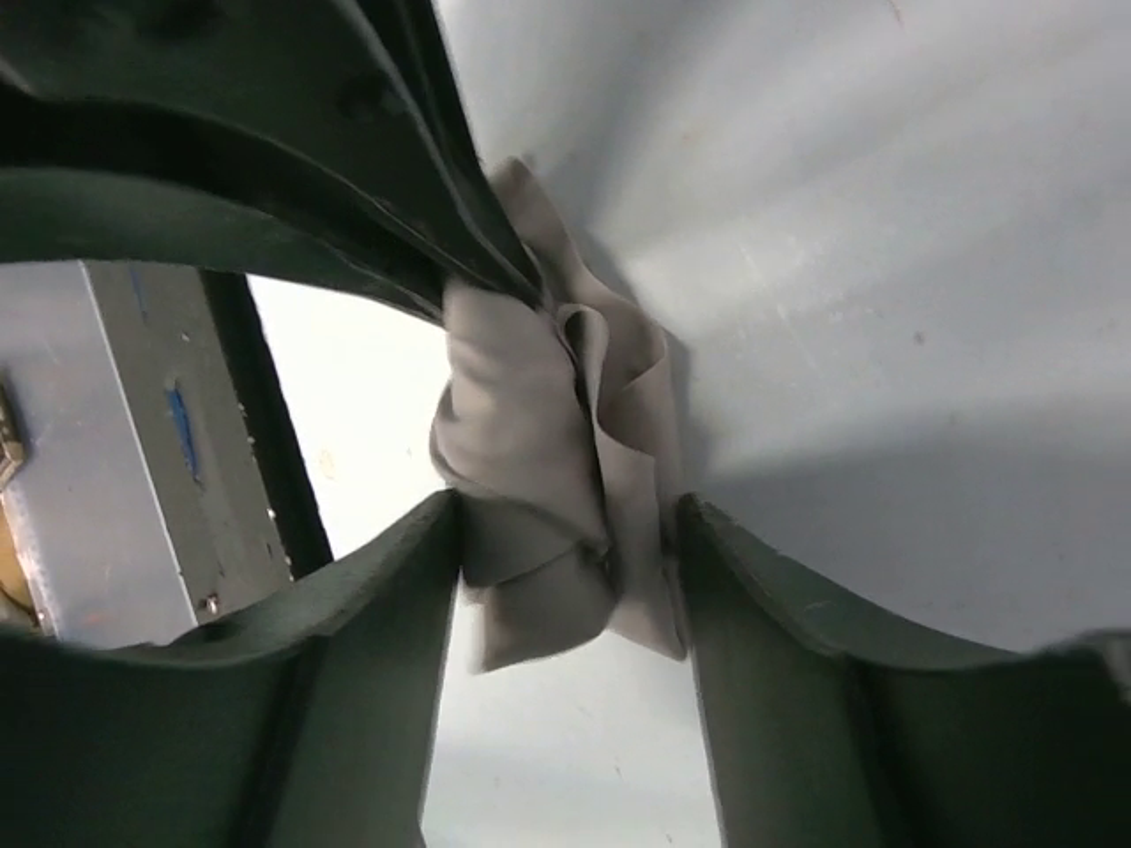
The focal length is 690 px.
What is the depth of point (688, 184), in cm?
13.6
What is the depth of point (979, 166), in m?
0.10
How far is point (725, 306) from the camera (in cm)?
13.6
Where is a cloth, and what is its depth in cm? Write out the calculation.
Location: (555, 440)
Edges: (540, 186), (566, 648)
Span in the image = √((566 - 540)² + (648 - 186)²) = 463 px
Physical span ≈ 10.0 cm
Depth = focal length · physical span / span in the image = 690 · 10.0 / 463 = 14.9 cm
